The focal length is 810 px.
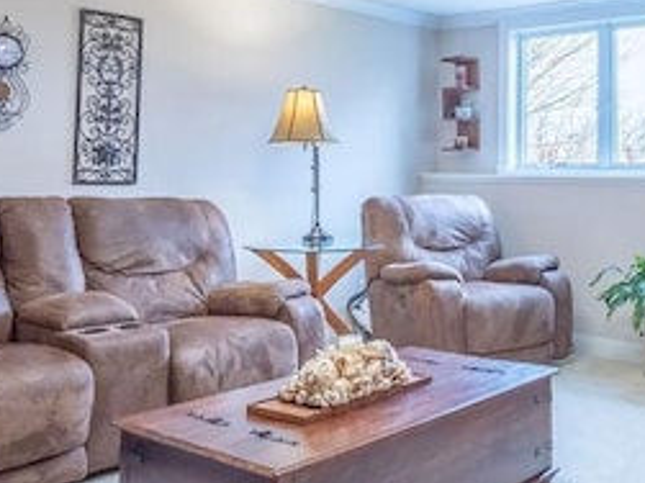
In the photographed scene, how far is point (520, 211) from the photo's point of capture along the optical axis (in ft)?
16.9

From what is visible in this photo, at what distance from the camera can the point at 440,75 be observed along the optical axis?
568cm

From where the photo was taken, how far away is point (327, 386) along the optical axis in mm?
2340

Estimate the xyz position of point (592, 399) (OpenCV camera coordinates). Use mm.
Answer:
(1278, 750, 3765)

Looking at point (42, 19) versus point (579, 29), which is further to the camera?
point (579, 29)

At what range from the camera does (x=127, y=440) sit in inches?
91.1

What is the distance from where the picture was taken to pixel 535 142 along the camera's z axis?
207 inches

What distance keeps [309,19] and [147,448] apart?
129 inches

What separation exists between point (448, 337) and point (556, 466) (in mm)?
1222

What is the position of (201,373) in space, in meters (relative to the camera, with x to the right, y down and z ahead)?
(-0.43, 0.49, 3.26)

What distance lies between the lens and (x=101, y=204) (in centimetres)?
384

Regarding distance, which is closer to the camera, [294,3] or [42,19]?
[42,19]

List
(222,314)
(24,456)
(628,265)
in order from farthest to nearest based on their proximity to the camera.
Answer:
1. (628,265)
2. (222,314)
3. (24,456)

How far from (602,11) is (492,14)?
81 centimetres

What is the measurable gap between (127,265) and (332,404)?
5.76 ft

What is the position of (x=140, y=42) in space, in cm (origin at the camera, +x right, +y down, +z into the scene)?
(-88, -99, 419)

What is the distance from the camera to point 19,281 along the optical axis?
351 centimetres

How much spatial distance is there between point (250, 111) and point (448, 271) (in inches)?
56.9

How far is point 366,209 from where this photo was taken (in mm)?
4563

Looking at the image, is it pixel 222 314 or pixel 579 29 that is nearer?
pixel 222 314

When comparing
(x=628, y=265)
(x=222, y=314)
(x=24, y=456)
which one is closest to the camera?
(x=24, y=456)

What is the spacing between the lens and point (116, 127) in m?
4.15

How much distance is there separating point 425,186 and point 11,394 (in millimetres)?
3461
